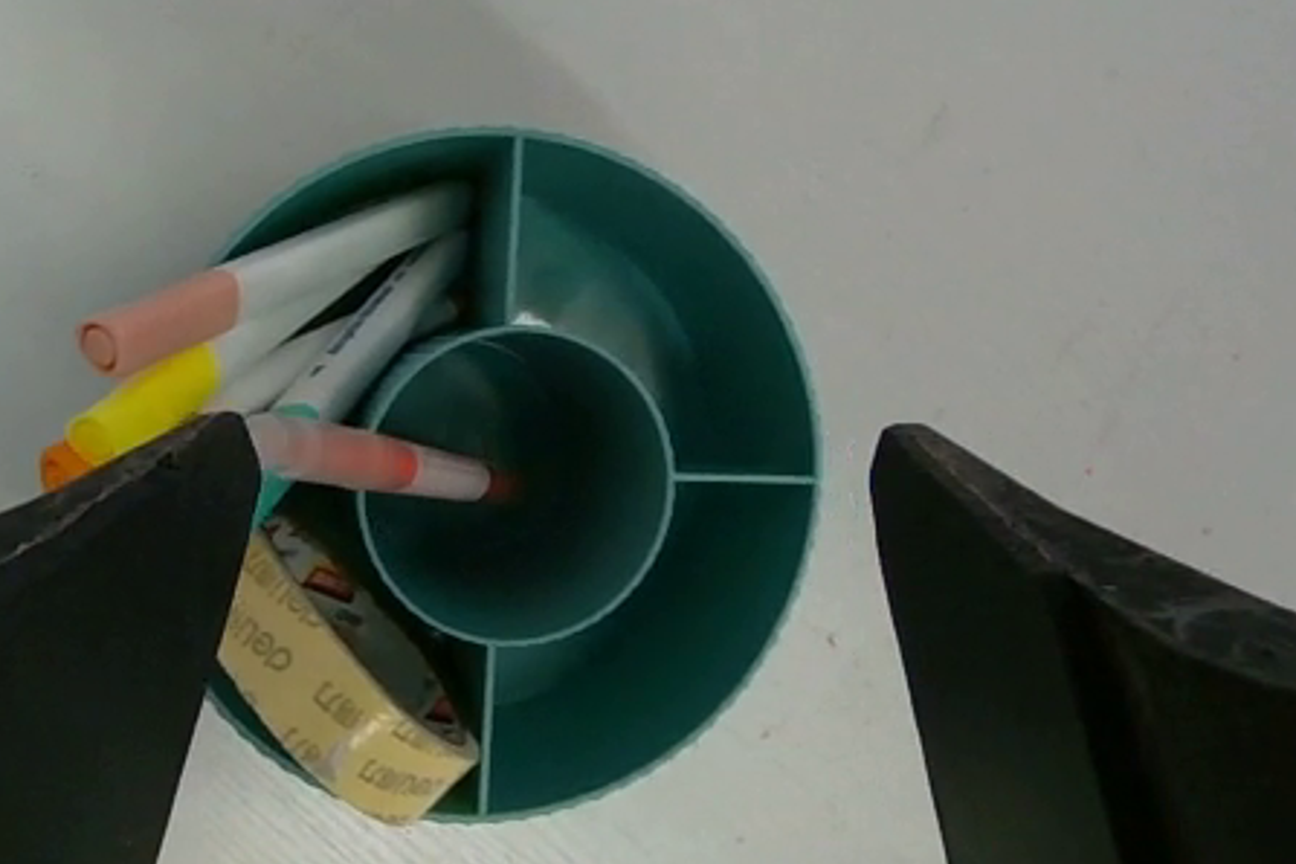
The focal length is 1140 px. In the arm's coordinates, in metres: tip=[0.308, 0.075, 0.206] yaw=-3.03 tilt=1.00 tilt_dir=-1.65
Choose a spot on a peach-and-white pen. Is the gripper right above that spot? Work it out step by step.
Peach-and-white pen: at (320, 262)
Where the gripper would land: (413, 431)
Gap right in the image ≈ -0.027 m
Gap up in the image ≈ 0.036 m
Image right, in the arm's axes = (cos(yaw), sin(yaw)) = (cos(-3.03), sin(-3.03)) = (-0.994, -0.111)
Image up, in the arm's axes = (-sin(yaw), cos(yaw)) = (0.111, -0.994)
Move = gap right * image right + gap up * image up = -0.027 * (-0.994, -0.111) + 0.036 * (0.111, -0.994) = (0.031, -0.033) m
New position = tip + move = (0.308, 0.075) + (0.031, -0.033) = (0.339, 0.042) m
Length of the move = sqrt(0.031^2 + (-0.033)^2) = 0.045 m
Lined up (within 0.02 m)? 0.045 >= 0.02, so no
